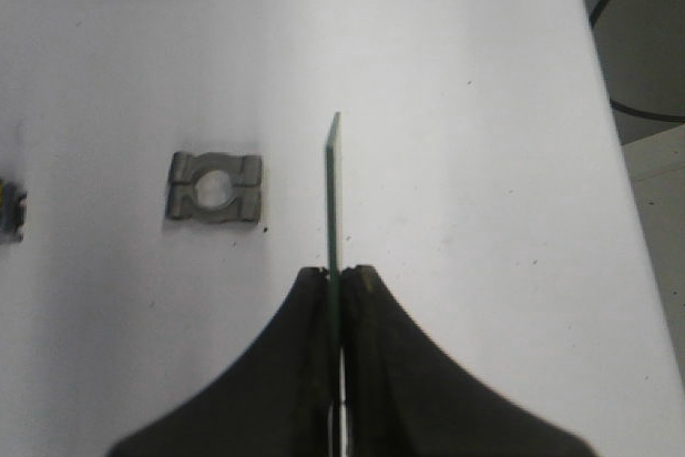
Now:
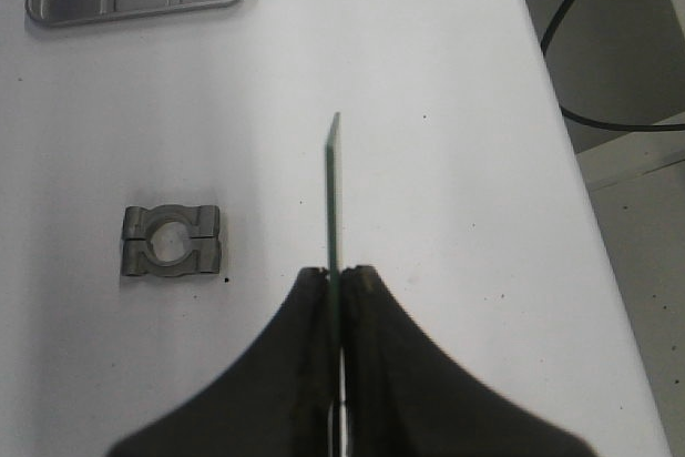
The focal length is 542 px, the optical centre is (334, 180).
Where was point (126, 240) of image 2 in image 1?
[173, 183]
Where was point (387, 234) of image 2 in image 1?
[425, 198]
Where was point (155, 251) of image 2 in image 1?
[199, 196]
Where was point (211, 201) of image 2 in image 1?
[255, 151]
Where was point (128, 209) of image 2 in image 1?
[175, 154]
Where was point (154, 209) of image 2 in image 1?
[201, 155]
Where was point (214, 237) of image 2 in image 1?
[256, 187]
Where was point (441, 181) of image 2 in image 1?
[483, 151]
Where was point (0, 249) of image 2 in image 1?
[52, 182]
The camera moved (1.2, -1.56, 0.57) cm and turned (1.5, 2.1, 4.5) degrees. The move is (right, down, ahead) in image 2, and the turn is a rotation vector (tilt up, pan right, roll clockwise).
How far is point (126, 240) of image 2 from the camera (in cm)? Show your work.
Match in image 1: (173, 183)
Lens distortion: small
With the camera's turn undone = (173, 183) rotated by (-1.5, -2.1, -4.5) degrees = (152, 211)
Parallax in y = 211 - 240 = -29 px
Pixels from centre = 211 - 180 = 31 px
Depth = (focal length * move down - pixels from centre * move ahead) / parallax = (542 * (-1.56) - 31 * 0.57) / (-29) = (-845.52 - 17.67) / (-29) = -863.19 / (-29) = 29.8 cm
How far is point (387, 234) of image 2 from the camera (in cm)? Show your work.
Match in image 1: (425, 198)
Lens distortion: small
With the camera's turn undone = (425, 198) rotated by (-1.5, -2.1, -4.5) degrees = (406, 206)
Parallax in y = 206 - 234 = -28 px
Pixels from centre = 206 - 180 = 26 px
Depth = (focal length * move down - pixels from centre * move ahead) / parallax = (542 * (-1.56) - 26 * 0.57) / (-28) = (-845.52 - 14.82) / (-28) = -860.34 / (-28) = 30.7 cm
